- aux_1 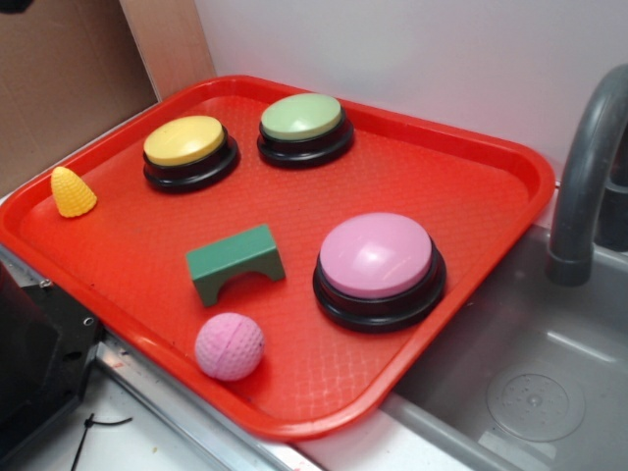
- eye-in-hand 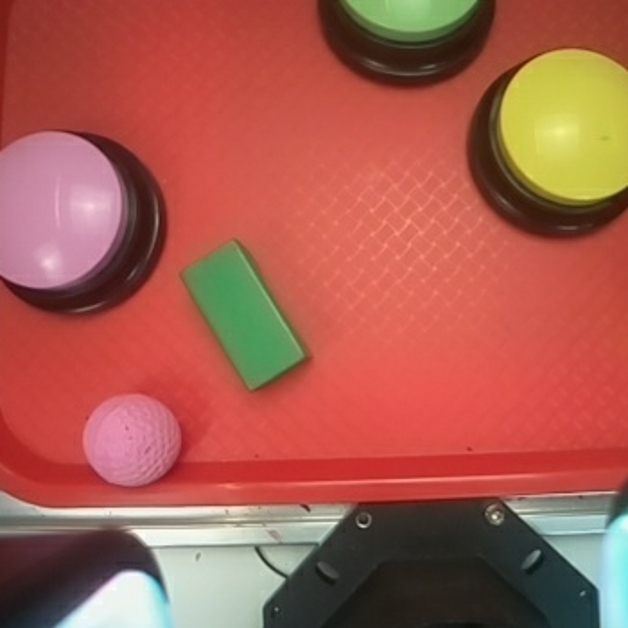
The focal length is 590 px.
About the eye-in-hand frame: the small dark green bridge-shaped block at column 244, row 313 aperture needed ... 1.1 inches
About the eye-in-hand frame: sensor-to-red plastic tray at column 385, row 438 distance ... 10.9 inches
